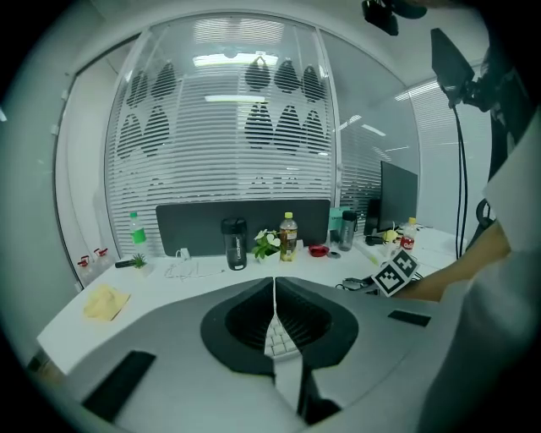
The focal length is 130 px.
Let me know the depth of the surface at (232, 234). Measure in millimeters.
About 408 millimeters.

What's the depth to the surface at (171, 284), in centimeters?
About 33.9 centimeters.

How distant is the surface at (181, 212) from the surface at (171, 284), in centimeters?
About 27.2 centimeters.

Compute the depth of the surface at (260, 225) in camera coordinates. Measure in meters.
About 0.534 meters.

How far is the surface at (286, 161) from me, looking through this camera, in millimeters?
About 583 millimeters.

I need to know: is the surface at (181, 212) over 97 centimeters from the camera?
No.

